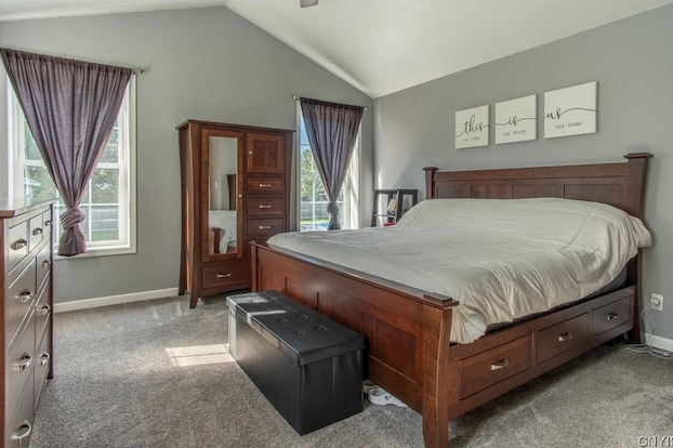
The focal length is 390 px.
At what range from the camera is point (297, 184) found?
15.2ft

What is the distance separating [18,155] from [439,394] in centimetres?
369

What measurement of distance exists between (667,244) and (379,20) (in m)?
2.92

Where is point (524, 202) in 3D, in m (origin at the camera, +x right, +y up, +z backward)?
(1.43, 0.16, -2.99)

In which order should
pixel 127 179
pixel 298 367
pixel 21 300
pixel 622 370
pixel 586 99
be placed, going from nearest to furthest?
pixel 21 300, pixel 298 367, pixel 622 370, pixel 586 99, pixel 127 179

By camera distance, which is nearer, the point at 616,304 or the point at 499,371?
the point at 499,371

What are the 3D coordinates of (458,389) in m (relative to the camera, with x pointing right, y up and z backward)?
(0.50, -0.68, -1.62)

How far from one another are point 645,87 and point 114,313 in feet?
14.7

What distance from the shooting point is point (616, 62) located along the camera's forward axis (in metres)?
2.85

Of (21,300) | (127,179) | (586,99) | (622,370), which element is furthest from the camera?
(127,179)

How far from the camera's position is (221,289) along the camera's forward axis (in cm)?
367

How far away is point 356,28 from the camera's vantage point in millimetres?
3866

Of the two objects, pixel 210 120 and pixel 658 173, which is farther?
pixel 210 120

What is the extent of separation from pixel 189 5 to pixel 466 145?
306 cm

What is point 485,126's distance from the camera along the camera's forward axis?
3.73m

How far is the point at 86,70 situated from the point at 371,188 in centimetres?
333

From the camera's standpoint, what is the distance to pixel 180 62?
386 cm

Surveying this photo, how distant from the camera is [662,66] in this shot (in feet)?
8.65

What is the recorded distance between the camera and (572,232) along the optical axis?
2.55 m

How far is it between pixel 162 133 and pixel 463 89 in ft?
9.91

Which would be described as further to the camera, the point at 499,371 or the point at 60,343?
the point at 60,343

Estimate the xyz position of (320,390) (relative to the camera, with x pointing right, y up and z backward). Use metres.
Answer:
(-0.07, -0.74, -1.74)

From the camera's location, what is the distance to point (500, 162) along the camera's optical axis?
365 cm
